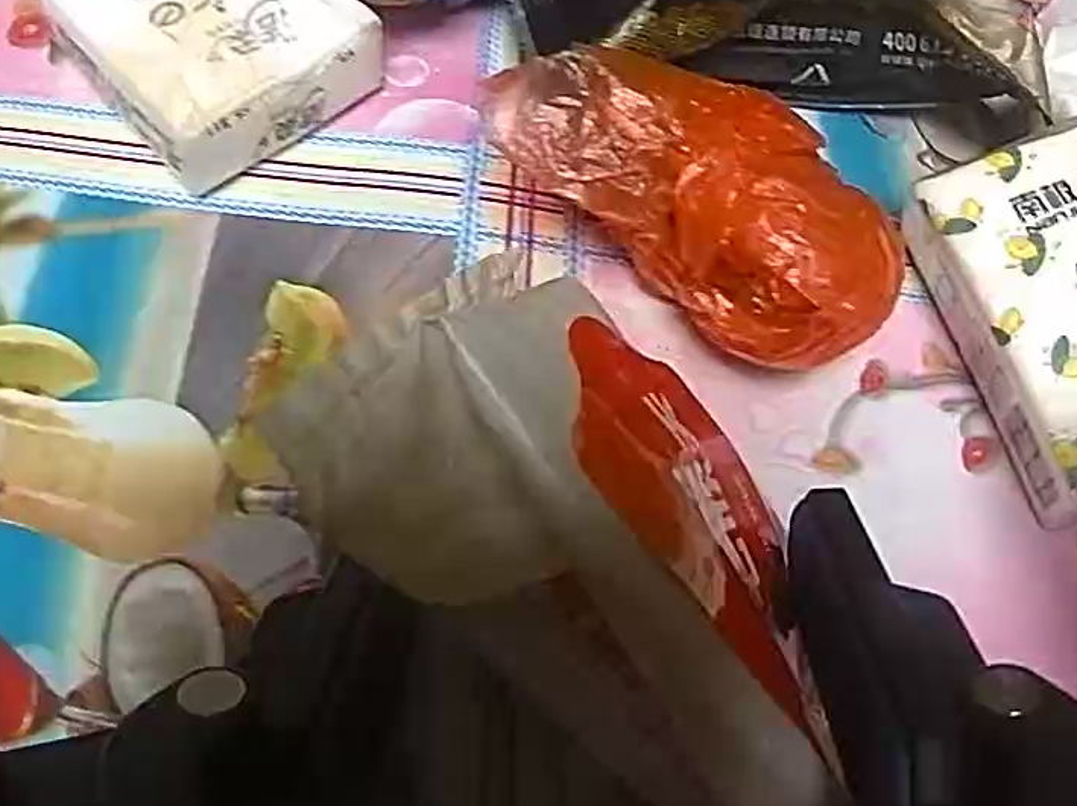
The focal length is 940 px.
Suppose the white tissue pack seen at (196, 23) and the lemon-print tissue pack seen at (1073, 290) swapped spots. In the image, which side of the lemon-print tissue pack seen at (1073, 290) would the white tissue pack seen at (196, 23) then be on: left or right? right
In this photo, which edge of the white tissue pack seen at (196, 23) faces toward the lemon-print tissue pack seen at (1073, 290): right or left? right
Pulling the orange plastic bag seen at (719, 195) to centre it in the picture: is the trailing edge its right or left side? right
